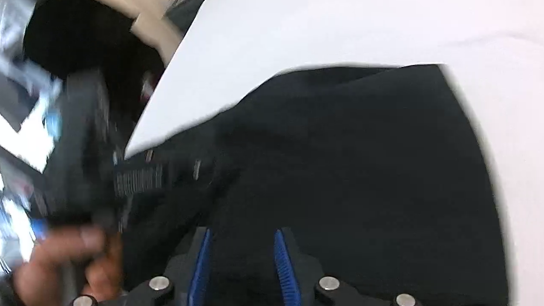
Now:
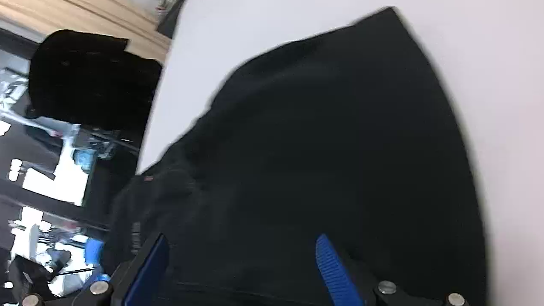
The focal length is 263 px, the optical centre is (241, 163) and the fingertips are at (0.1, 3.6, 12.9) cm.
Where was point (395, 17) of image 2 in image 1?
[440, 74]
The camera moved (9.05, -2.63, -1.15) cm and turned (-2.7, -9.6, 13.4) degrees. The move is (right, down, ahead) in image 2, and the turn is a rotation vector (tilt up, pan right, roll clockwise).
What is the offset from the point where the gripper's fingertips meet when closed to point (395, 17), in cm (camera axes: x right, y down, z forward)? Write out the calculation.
Same point in image 1: (440, 74)
Lens distortion: too large to triangulate
Depth by eye: about 16.6 cm
Right of the camera: about 12.8 cm
Down from the camera: about -12.1 cm
Offset = (right, down, depth) - fingertips = (12.8, -12.1, 16.6) - (0.1, 3.6, 12.9) = (12.7, -15.7, 3.7) cm
Between the fingers? no
